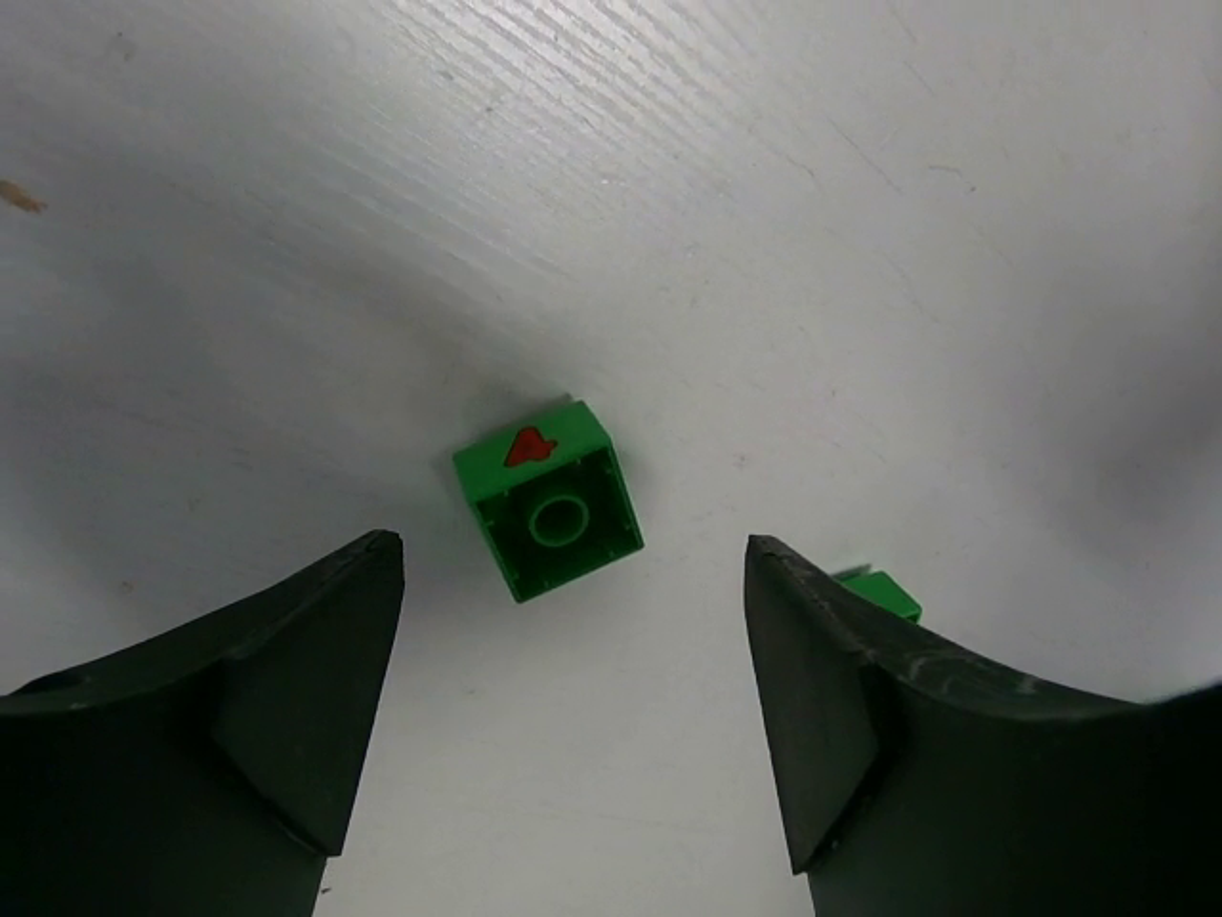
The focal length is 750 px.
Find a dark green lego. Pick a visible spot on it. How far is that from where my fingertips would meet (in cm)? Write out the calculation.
Where the fingertips would meet: at (569, 550), depth ≈ 14.9 cm
Dark green lego: at (545, 491), depth ≈ 15.6 cm
Ahead = object depth − fingertip depth = 15.6 − 14.9 = 0.7 cm
Right of the fingertips ≈ -0.5 cm
Down from the fingertips ≈ -1.1 cm
Straight-line distance = √(ahead² + right² + down²) = √(0.7² + (-0.5)² + (-1.1)²) = 1.4 cm
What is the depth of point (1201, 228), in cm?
21.0
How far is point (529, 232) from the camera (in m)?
0.149
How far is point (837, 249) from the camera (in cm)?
17.4
